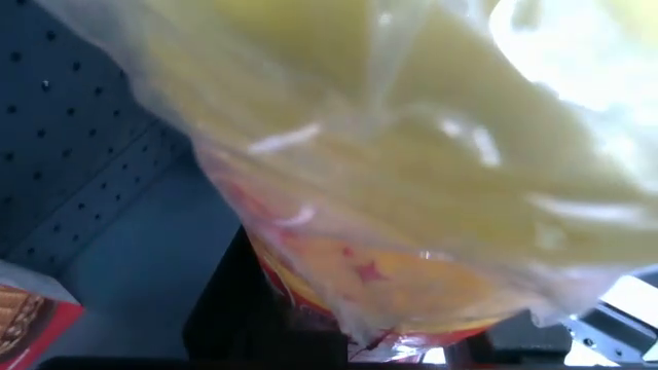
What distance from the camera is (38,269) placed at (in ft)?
0.920

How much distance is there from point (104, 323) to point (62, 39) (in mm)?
221

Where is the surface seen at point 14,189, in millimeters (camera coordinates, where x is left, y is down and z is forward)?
(230, 0, 239)

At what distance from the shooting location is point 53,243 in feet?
0.926

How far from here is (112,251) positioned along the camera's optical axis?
1.013 feet

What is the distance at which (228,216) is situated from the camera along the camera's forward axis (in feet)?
1.078

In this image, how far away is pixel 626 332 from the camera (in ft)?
1.227

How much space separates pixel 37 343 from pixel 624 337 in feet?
1.884

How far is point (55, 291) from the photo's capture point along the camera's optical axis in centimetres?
26.7

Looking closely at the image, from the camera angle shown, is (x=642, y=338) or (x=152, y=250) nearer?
(x=152, y=250)

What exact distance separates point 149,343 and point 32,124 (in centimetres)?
18.6

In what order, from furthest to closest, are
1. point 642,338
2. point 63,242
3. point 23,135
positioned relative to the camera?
point 642,338, point 63,242, point 23,135

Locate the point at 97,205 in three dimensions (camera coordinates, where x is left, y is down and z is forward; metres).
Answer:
(0.214, 0.014, 0.302)

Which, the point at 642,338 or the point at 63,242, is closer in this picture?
the point at 63,242

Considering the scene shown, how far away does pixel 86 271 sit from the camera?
11.73 inches

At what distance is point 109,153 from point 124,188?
0.139ft

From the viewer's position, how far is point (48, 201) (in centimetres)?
26.3

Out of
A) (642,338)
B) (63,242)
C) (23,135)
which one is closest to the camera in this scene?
(23,135)

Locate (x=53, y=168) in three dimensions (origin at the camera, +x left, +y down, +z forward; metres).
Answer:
(0.215, -0.017, 0.255)

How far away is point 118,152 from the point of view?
0.296 m

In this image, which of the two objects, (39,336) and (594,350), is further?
(594,350)

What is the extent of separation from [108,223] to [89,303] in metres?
0.076

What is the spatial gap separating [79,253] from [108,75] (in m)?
0.168
